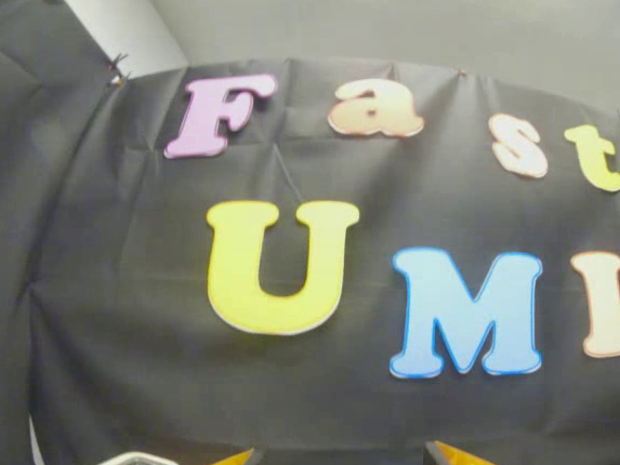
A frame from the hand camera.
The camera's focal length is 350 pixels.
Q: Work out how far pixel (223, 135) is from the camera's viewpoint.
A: 901mm.
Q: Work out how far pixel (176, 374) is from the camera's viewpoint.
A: 651mm.
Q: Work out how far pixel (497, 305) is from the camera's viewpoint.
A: 677mm.
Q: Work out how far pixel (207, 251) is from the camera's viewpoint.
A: 767mm.
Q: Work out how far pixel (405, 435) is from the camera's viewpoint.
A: 594mm.
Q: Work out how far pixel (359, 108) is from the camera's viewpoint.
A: 900mm.
